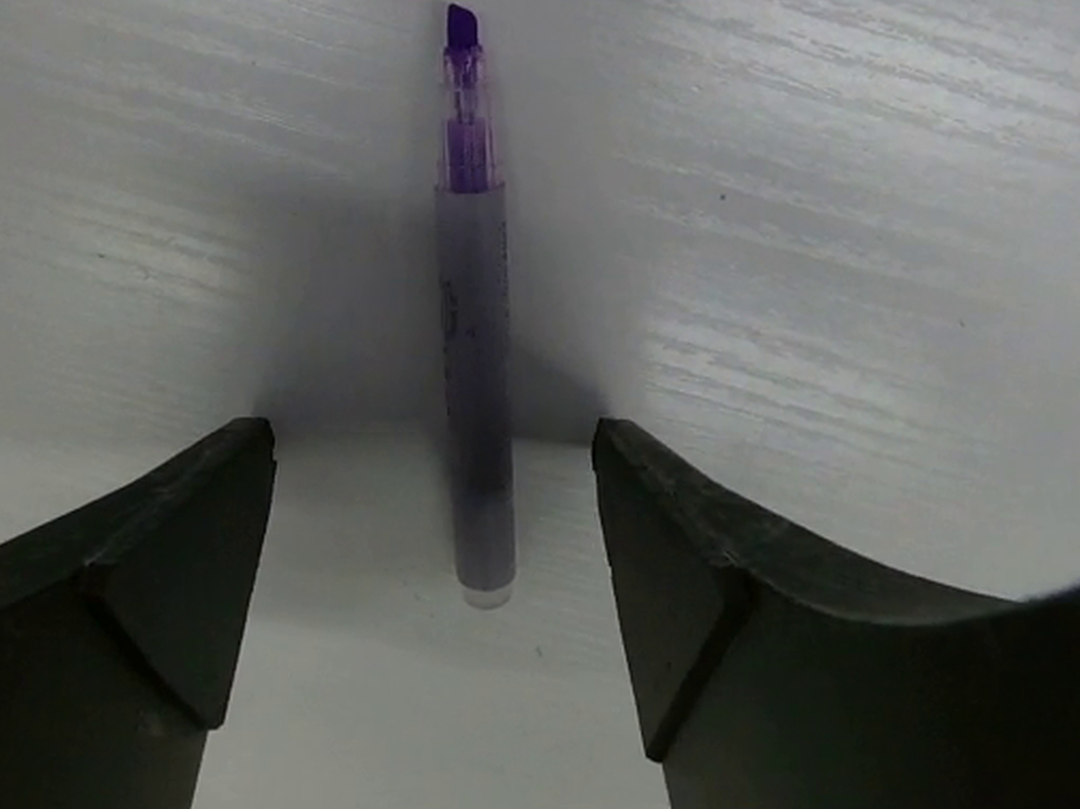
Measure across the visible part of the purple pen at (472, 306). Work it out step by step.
Real size ≈ 1.1 cm
Edge pixels: (442, 307), (508, 305)
Size in the image = √((508 - 442)² + (307 - 305)²) = 66 px
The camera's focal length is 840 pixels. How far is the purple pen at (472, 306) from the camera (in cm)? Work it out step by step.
Depth = focal length · real size / size in the image = 840 · 1.1 / 66 = 14.0 cm
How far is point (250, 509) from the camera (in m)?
0.14
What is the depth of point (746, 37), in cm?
12.2
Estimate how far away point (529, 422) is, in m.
0.15
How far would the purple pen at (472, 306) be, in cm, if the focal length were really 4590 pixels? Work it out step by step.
Depth = focal length · real size / size in the image = 4590 · 1.1 / 66 = 76.5 cm
